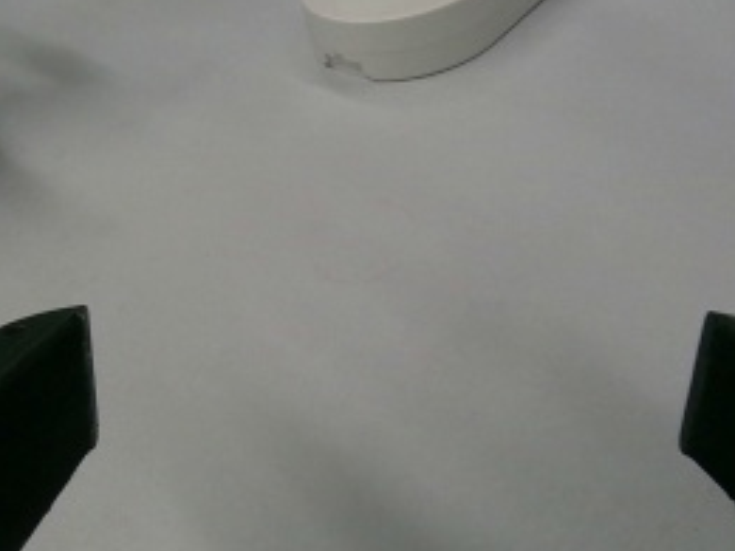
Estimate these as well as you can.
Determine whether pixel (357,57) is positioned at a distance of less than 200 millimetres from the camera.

no

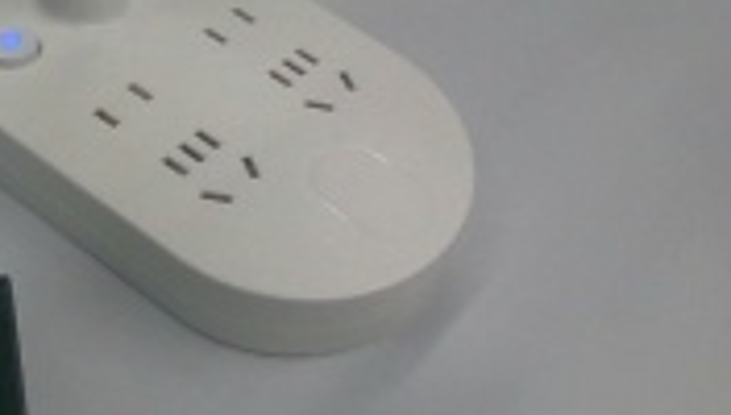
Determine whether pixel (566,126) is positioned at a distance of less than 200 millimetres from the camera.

no

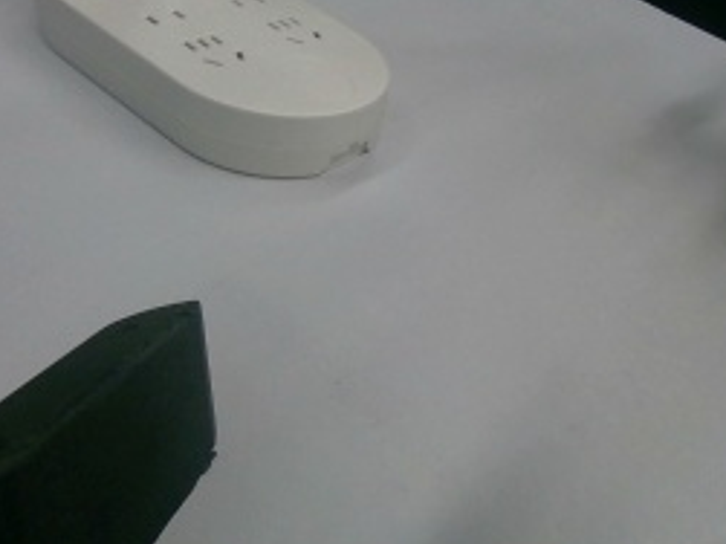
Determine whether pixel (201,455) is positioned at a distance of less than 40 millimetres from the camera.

no

